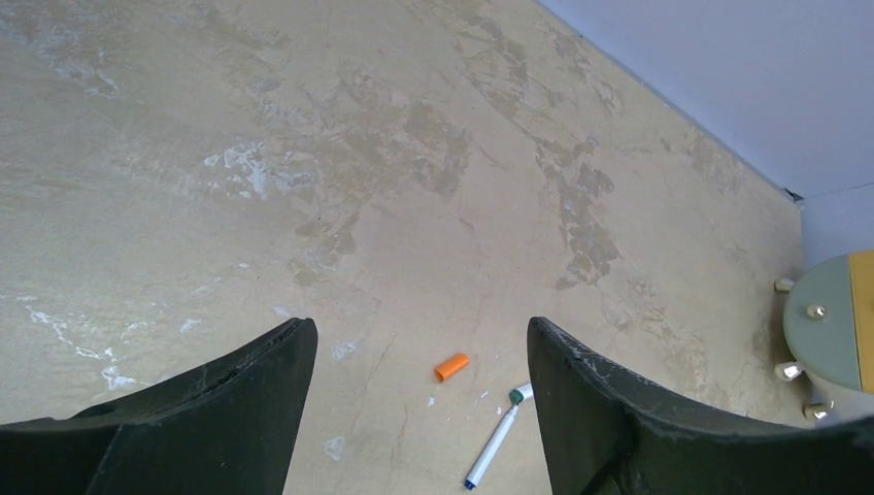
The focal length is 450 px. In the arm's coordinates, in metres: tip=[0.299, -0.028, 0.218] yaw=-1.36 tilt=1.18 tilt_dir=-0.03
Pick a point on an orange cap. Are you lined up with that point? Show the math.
Orange cap: pixel (450, 366)
Going straight down, the gripper lands at: (286, 349)
Error right in the picture ≈ 0.134 m
Error up in the picture ≈ -0.009 m
Picture right, in the arm's axes = (cos(yaw), sin(yaw)) = (cos(-1.36), sin(-1.36)) = (0.209, -0.978)
Picture up, in the arm's axes = (-sin(yaw), cos(yaw)) = (0.978, 0.209)
Move = error right × picture right + error up × picture up = 0.134 × (0.209, -0.978) + (-0.009) × (0.978, 0.209) = (0.019, -0.133) m
Goal = tip + move = (0.299, -0.028) + (0.019, -0.133) = (0.318, -0.161) m
Length of the move = √(0.019² + (-0.133)²) = 0.134 m
Lined up (within 0.02 m)? 0.134 ≥ 0.02, so no
